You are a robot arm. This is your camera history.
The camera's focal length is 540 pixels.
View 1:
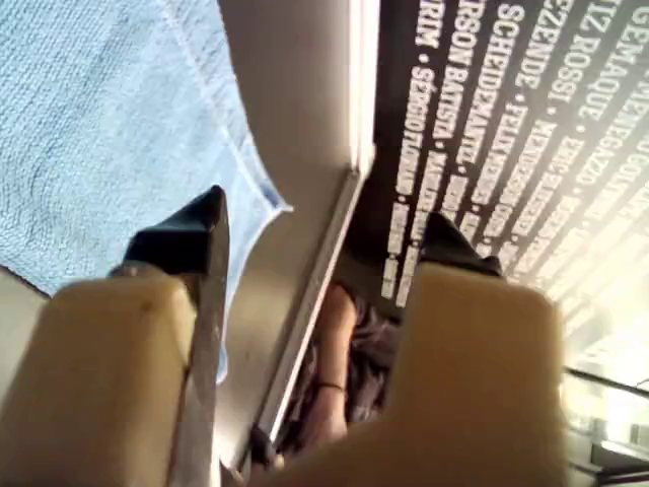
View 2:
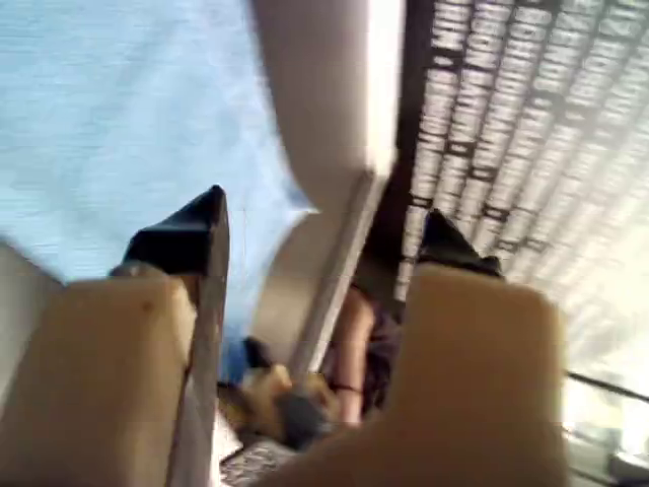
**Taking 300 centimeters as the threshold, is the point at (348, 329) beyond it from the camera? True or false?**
false

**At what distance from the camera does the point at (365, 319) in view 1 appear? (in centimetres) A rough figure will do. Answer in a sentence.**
The depth of the point at (365, 319) in view 1 is 135 centimeters.

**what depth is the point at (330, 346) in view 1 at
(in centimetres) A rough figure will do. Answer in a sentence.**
The point at (330, 346) in view 1 lies at roughly 119 centimeters from the camera.

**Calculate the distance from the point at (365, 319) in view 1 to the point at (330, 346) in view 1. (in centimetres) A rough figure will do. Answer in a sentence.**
The straight-line distance between the point at (365, 319) in view 1 and the point at (330, 346) in view 1 is 19 centimeters.

